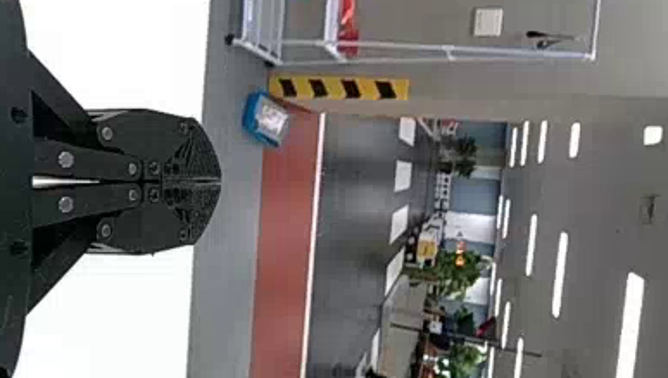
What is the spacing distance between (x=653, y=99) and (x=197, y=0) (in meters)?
1.920

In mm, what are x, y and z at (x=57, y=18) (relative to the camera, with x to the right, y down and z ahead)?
(-218, -135, 296)

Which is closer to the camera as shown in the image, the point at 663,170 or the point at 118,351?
the point at 118,351

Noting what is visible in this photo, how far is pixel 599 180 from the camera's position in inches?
171.43

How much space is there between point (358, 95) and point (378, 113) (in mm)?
588

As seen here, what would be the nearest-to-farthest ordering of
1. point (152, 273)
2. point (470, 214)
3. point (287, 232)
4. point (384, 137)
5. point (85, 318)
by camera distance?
1. point (85, 318)
2. point (152, 273)
3. point (287, 232)
4. point (384, 137)
5. point (470, 214)

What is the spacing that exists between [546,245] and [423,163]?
454.6 cm

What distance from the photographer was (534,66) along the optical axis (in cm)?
167.6

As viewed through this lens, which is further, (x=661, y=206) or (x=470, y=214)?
(x=470, y=214)

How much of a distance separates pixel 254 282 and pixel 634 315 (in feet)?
10.854

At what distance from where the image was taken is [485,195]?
14.448 metres

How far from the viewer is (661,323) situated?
9.250 feet

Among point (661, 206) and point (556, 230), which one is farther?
point (556, 230)

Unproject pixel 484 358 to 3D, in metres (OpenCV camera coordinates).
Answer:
(4.969, 5.592, 12.250)

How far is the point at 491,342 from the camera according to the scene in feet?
19.306

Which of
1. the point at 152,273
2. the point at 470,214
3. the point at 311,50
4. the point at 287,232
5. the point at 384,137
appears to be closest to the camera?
the point at 152,273

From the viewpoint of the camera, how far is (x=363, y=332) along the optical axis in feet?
17.307

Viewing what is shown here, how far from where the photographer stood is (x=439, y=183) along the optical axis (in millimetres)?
14735

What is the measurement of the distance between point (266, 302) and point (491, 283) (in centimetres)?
1276.0

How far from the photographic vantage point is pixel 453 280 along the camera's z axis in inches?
336.19

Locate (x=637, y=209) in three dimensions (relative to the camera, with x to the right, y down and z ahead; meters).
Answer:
(2.807, 0.191, 3.339)

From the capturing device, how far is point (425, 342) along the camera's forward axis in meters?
12.610

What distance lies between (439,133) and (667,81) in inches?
501.18
